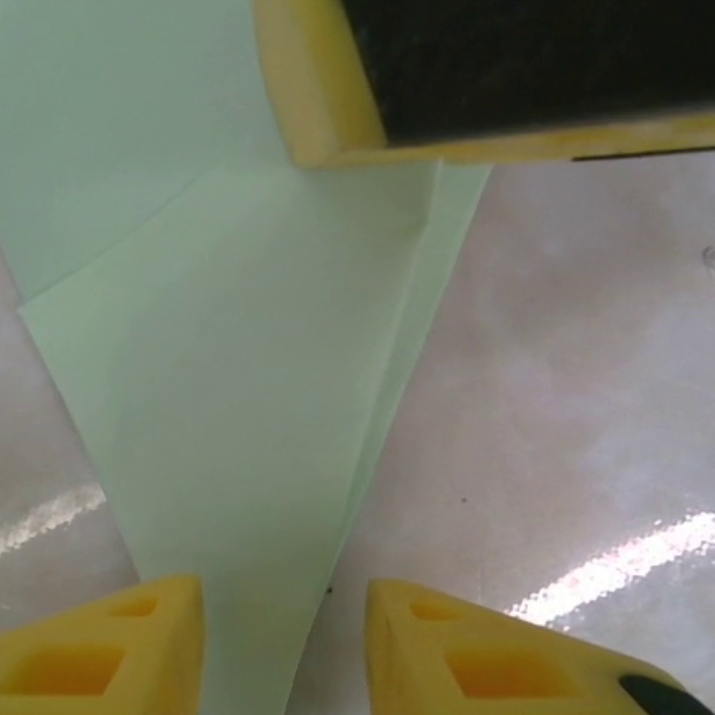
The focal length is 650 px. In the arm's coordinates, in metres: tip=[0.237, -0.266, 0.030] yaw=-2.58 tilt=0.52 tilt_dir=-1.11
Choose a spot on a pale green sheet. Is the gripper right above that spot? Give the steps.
Pale green sheet: pixel (230, 308)
Where the gripper would land: (279, 574)
Gap right in the image: about -0.008 m
Gap up in the image: about 0.047 m
Image right, in the arm's axes = (cos(yaw), sin(yaw)) = (cos(-2.58), sin(-2.58)) = (-0.846, -0.533)
Image up, in the arm's axes = (-sin(yaw), cos(yaw)) = (0.533, -0.846)
Move = gap right * image right + gap up * image up = -0.008 * (-0.846, -0.533) + 0.047 * (0.533, -0.846) = (0.032, -0.035) m
Target = tip + move = (0.237, -0.266) + (0.032, -0.035) = (0.269, -0.301) m
Length of the move = sqrt(0.032^2 + (-0.035)^2) = 0.047 m
Lined up (within 0.02 m)? 0.047 >= 0.02, so no
